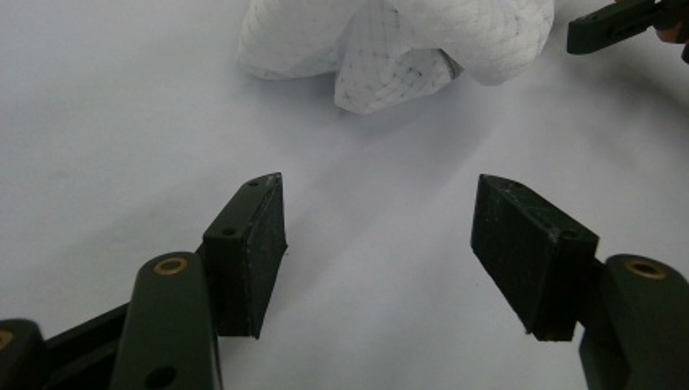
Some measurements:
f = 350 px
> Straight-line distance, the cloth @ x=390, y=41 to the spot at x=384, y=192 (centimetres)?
Approx. 6.3 cm
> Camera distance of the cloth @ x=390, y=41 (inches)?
Approx. 5.2 in
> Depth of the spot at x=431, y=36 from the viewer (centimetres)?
Approx. 12.6 cm
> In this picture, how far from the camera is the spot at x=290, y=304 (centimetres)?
Approx. 12.5 cm
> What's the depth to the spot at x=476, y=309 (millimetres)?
Approx. 148 mm
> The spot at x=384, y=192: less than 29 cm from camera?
Yes
